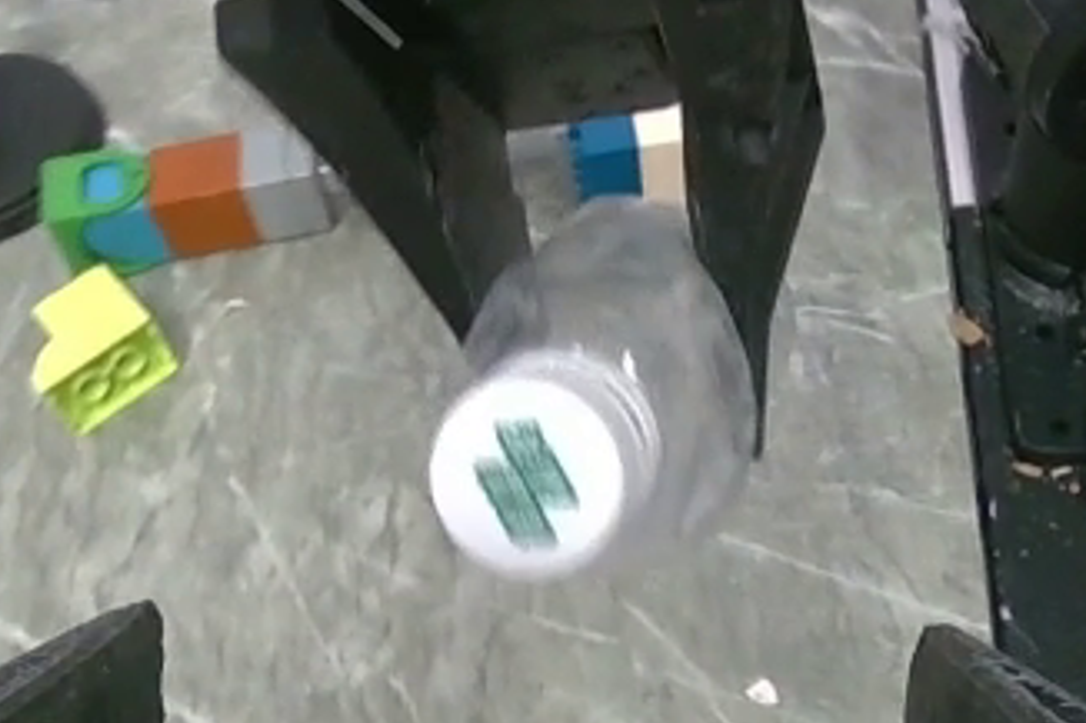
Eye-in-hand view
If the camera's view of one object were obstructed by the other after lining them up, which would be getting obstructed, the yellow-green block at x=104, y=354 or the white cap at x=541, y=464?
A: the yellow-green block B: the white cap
A
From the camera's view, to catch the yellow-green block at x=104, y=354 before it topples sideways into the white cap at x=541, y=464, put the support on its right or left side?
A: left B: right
B
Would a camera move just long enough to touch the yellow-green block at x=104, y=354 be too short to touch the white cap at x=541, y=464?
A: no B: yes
A
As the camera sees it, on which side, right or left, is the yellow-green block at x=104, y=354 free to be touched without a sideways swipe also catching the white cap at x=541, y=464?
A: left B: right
A
